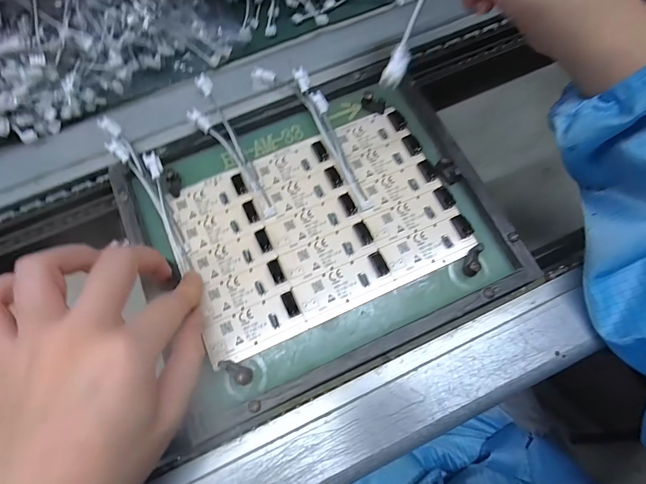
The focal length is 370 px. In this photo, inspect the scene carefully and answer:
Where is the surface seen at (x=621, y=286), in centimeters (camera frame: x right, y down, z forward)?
(17.7, 2.6, 21.7)

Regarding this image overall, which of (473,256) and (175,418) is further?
(473,256)

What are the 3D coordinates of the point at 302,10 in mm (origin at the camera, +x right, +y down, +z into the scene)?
(-17, -198, 313)

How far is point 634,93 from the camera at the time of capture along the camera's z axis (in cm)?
17.6

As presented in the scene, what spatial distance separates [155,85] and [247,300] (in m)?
0.19

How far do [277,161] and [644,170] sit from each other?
0.22m

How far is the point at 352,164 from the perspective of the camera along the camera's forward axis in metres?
0.28

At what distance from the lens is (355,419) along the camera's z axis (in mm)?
213

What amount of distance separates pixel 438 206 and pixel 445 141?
0.05 metres

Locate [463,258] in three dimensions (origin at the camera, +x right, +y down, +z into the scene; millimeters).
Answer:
(97, 11, 252)

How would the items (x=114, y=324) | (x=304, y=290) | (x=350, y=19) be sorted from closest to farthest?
(x=114, y=324) → (x=304, y=290) → (x=350, y=19)

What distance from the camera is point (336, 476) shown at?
0.20 m

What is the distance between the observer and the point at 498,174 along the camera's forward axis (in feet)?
1.29

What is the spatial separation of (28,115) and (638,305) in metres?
0.42

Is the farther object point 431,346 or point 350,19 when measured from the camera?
point 350,19

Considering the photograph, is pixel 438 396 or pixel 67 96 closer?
pixel 438 396

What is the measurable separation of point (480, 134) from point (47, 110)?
0.40 metres

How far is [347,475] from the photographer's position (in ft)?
0.67

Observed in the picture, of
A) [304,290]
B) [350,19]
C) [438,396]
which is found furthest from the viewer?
[350,19]

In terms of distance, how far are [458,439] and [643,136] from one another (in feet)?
1.14

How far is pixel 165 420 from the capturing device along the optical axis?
178mm

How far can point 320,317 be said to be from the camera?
0.24 m

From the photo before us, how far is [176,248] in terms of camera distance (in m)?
0.25
